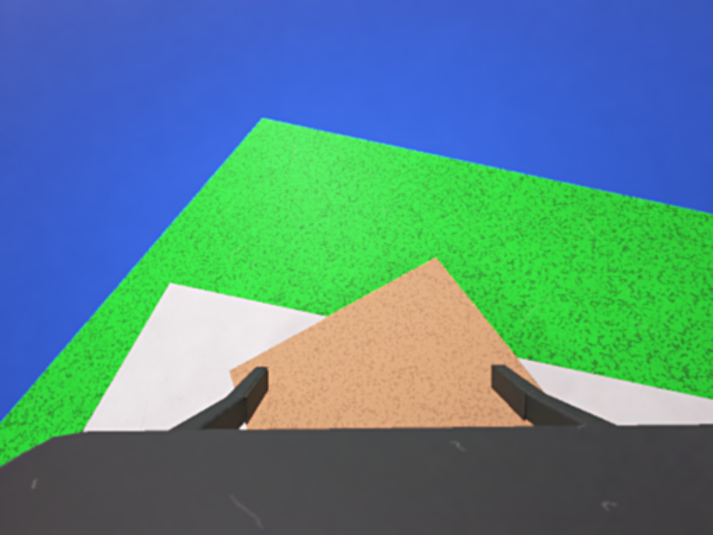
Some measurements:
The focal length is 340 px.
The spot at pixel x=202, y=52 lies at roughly 1895 millimeters from the camera.
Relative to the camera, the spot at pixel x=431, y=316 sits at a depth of 257 millimeters.
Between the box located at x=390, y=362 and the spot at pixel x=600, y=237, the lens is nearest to the box located at x=390, y=362.
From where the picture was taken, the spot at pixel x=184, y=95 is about 1694 millimeters away.
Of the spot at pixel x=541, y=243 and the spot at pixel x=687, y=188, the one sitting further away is the spot at pixel x=687, y=188.
